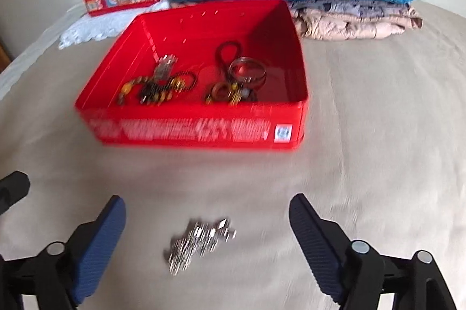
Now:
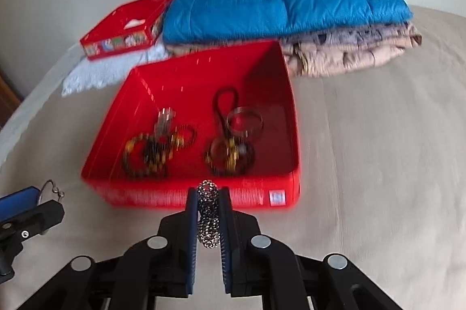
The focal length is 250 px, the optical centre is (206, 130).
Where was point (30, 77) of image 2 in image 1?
[26, 39]
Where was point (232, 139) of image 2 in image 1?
[235, 83]
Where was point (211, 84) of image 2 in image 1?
[214, 39]
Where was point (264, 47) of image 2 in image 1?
[271, 4]
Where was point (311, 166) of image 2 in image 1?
[314, 115]
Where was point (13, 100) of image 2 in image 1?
[5, 61]
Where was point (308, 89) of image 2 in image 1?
[311, 49]
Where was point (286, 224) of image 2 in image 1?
[289, 166]
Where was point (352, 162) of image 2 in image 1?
[354, 116]
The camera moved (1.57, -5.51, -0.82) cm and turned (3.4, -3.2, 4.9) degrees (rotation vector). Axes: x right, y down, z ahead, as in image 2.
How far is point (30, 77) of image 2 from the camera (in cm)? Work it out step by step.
Match in image 1: (26, 39)
Lens distortion: too large to triangulate
Depth ≈ 116.5 cm
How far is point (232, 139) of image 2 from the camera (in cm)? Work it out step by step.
Match in image 1: (235, 83)
Lens distortion: small
Without the rotation = (235, 83) rotated by (-3.4, 3.2, -4.9) degrees = (245, 95)
Disparity in y = 95 - 139 = -44 px
Pixels from centre = 95 - 130 = -35 px
Depth = (focal length · move down - pixels from centre · move ahead) / disparity = (250 · (-5.51) - (-35) · (-0.82)) / (-44) = (-1377.5 - 28.7) / (-44) = -1406.2 / (-44) = 32.0 cm
